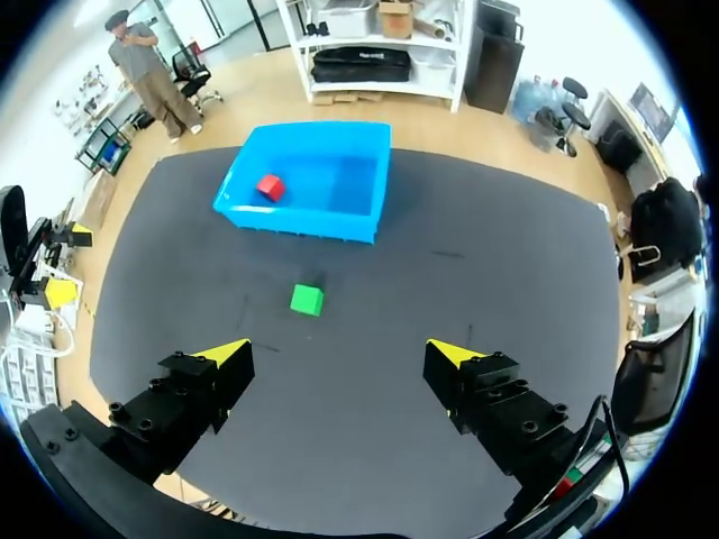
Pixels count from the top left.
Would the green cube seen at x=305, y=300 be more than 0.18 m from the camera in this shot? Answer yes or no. yes
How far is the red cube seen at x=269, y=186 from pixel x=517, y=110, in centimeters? Roughly 200.1 cm in a straight line.
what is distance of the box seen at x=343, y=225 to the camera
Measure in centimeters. Maybe 27.1 cm.
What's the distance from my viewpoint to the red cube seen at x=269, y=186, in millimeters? It's roughly 331 mm from the lens.
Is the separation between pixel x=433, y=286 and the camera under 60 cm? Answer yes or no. yes
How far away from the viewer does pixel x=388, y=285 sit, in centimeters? Depth: 29.4 cm.
